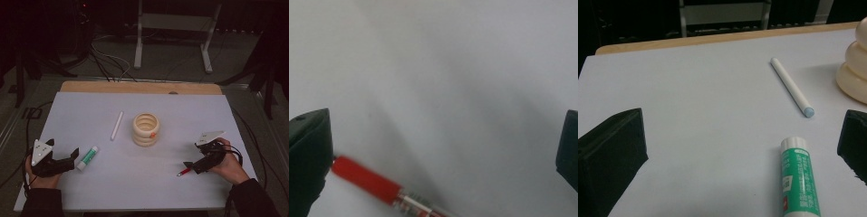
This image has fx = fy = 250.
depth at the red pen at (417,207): 139 millimetres
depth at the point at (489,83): 168 millimetres
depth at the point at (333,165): 144 millimetres
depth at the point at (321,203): 138 millimetres
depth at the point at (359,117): 156 millimetres
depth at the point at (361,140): 151 millimetres
